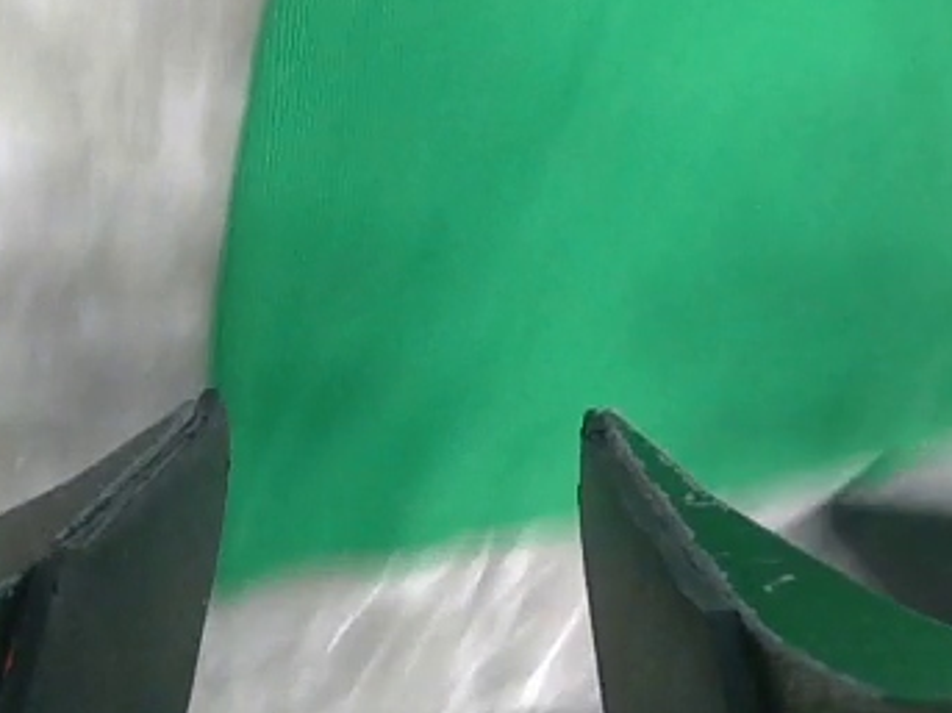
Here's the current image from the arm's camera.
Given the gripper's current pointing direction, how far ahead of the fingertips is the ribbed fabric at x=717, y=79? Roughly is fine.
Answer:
16 cm
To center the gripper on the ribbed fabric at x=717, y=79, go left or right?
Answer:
Right
